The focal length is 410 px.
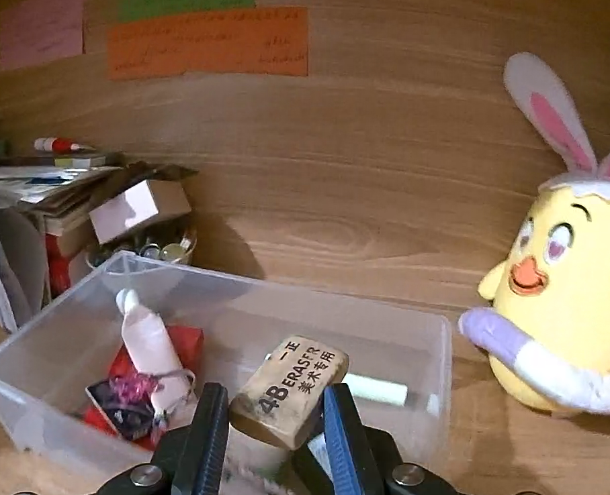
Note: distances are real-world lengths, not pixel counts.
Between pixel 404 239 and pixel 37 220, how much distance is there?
1.130 ft

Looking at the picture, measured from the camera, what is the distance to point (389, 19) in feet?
1.012

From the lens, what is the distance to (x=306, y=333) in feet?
0.979

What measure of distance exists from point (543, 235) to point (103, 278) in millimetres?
327

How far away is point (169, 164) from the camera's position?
15.90 inches

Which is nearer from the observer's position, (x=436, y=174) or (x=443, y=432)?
(x=443, y=432)

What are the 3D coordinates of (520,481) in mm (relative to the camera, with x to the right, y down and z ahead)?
(150, 151, 219)

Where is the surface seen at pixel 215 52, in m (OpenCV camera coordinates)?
(-0.078, -0.183, 0.349)

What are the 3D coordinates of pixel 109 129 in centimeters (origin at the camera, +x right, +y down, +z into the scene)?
(-20.6, -13.3, 39.9)

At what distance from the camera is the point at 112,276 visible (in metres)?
0.303

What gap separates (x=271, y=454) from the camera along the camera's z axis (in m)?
0.204

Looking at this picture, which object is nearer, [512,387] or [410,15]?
[512,387]

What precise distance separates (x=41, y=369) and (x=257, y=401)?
19.8 centimetres

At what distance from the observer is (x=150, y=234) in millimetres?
379

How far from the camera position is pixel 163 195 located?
365mm

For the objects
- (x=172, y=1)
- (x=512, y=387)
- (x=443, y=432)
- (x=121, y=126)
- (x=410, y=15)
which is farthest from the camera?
(x=121, y=126)

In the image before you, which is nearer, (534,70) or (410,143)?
(534,70)

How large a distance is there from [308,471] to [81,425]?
0.394 ft

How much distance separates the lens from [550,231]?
9.94 inches

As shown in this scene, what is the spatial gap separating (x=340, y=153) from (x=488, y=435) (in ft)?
0.868

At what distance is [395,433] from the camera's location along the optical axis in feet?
0.843

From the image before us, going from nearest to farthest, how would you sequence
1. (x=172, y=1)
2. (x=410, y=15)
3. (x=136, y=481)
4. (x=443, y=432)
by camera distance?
(x=136, y=481) → (x=443, y=432) → (x=410, y=15) → (x=172, y=1)

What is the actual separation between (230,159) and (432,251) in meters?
0.213
